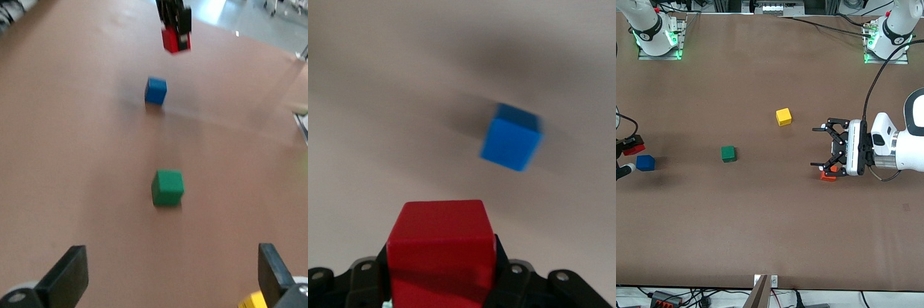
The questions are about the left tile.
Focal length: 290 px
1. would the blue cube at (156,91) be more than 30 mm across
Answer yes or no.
Yes.
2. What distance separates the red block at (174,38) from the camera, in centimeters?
65.0
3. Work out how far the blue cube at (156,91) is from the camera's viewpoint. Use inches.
30.6
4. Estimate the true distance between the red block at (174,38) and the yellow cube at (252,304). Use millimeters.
542
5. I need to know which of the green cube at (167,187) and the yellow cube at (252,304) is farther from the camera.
green cube
